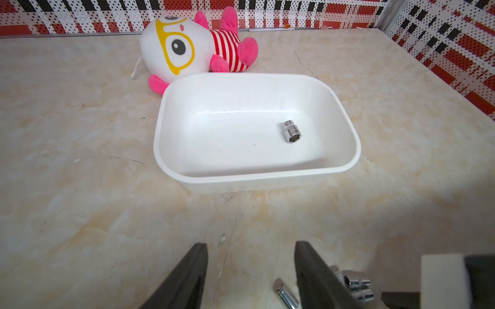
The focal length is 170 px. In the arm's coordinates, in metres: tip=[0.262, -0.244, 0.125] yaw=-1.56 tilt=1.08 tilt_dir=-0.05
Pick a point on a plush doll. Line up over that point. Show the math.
Plush doll: pixel (183, 49)
Spot straight below the gripper: (237, 266)
Gap right in the picture ≈ -0.102 m
Gap up in the picture ≈ 0.269 m
Picture right, in the arm's axes = (cos(yaw), sin(yaw)) = (cos(-1.56), sin(-1.56)) = (0.011, -1.000)
Picture up, in the arm's axes = (-sin(yaw), cos(yaw)) = (1.000, 0.011)
Move = gap right × picture right + gap up × picture up = -0.102 × (0.011, -1.000) + 0.269 × (1.000, 0.011) = (0.268, 0.105) m
Goal = tip + move = (0.262, -0.244) + (0.268, 0.105) = (0.530, -0.139) m
Length of the move = √(0.268² + 0.105²) = 0.288 m
Lined up before the move (within 0.02 m)? 0.288 ≥ 0.02, so no
